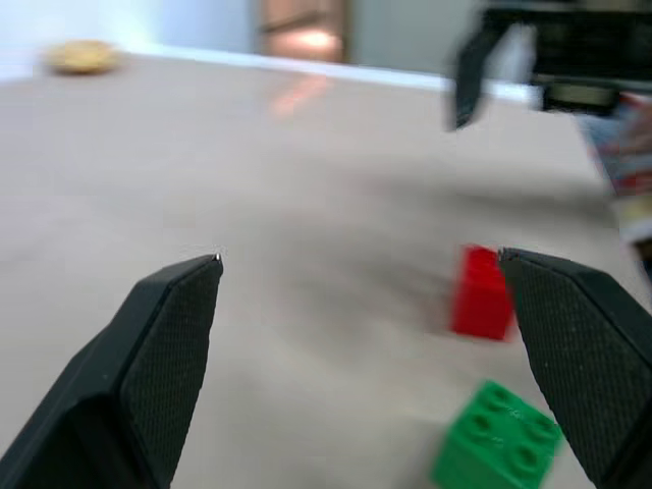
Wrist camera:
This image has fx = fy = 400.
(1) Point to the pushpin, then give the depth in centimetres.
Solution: I can't answer that: there isn't a pushpin in the photo.
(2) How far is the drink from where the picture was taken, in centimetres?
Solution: I don't see any drink in this image.
(3) Point to the green cube, then give the depth in centimetres.
Solution: (x=500, y=443), 13.2 centimeters
(4) Looking at this photo, what's the depth of the spot at (x=529, y=343), in centimetres?
Solution: 8.9 centimeters
